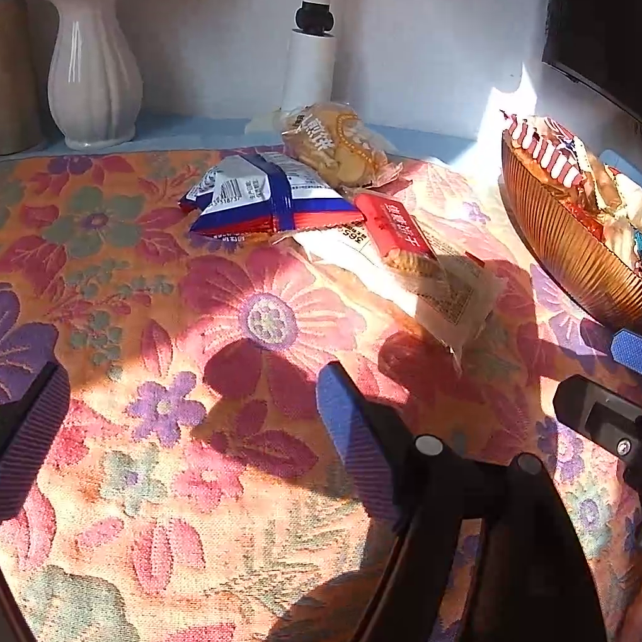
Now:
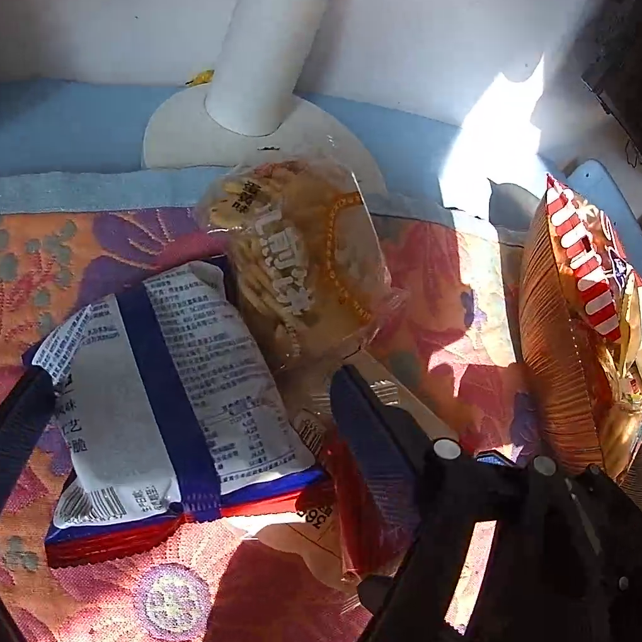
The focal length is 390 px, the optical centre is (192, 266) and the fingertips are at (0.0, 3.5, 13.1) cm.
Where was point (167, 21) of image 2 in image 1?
[250, 74]
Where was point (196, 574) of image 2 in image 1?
[284, 302]
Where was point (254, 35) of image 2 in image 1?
[299, 66]
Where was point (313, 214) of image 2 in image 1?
[332, 122]
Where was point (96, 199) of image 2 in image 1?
[221, 144]
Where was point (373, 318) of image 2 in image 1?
[375, 165]
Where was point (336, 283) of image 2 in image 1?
[347, 144]
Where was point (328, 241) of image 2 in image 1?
[339, 128]
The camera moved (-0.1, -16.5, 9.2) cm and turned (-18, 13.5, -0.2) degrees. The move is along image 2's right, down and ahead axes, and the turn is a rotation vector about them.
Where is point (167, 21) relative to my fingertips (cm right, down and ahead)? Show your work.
Match in image 1: (250, 74)
Lens distortion: noticeable, but triangulation still works here
Without the rotation = (250, 74) rotated by (18, -13.5, 0.2) degrees = (161, -111)
Shift in y = -111 - 21 = -132 px
Pixels from centre = -111 - 266 = -377 px
Depth = (focal length · move down - pixels from centre · move ahead) / shift = (390 · (-16.5) - (-377) · 9.2) / (-132) = (-6435 - (-3468.4)) / (-132) = -2966.6 / (-132) = 22.5 cm
Right of the camera ≈ -1.7 cm
Down from the camera ≈ -16.5 cm
Offset = (right, down, depth) - fingertips = (-1.7, -16.5, 22.5) - (0.0, 3.5, 13.1) = (-1.7, -20.0, 9.4) cm
Would the fingertips close on that exact spot? no
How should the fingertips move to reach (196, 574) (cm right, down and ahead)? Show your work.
Match in image 1: (284, 302)
Lens distortion: too large to triangulate
Depth ≈ 11.6 cm
Right of the camera ≈ 0.2 cm
Down from the camera ≈ 11.9 cm
Offset = (right, down, depth) - fingertips = (0.2, 11.9, 11.6) - (0.0, 3.5, 13.1) = (0.2, 8.4, -1.5) cm
Would the fingertips close on that exact spot? no
